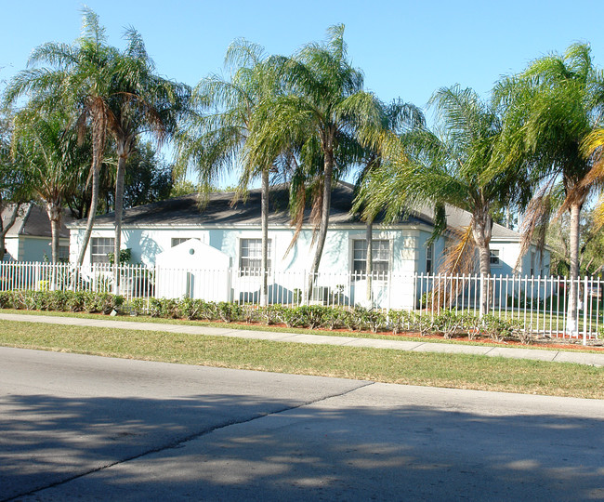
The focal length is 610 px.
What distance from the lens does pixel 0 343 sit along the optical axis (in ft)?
40.6

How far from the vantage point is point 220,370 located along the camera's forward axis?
9.99 meters

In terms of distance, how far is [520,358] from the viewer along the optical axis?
1151 centimetres

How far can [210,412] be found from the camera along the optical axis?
6969 mm

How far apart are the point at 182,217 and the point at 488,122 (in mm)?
14312

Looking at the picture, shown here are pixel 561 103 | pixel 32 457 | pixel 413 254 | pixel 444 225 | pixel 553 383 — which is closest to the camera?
pixel 32 457

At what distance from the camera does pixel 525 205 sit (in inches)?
623

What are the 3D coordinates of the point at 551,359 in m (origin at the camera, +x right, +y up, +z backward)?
(4.71, -2.04, -11.50)

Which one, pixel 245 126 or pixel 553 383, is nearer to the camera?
pixel 553 383

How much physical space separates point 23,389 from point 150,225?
17.5 m

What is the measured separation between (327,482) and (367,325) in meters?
10.7

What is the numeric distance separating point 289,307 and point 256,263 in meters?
5.36

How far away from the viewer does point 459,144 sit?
15359 mm

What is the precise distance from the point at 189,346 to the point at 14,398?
17.2ft

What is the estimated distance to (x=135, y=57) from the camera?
70.0ft

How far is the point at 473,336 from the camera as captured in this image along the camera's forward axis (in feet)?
47.1

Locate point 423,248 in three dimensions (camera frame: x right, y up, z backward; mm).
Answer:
(4363, 84, -21922)

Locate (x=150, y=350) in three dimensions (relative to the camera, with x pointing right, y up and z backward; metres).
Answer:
(-2.95, -1.94, -11.82)

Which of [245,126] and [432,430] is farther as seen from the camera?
[245,126]

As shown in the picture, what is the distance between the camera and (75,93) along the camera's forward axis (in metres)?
20.1

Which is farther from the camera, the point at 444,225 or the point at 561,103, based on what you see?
the point at 444,225

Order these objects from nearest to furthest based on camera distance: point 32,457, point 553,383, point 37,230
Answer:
1. point 32,457
2. point 553,383
3. point 37,230

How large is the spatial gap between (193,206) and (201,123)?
847 cm
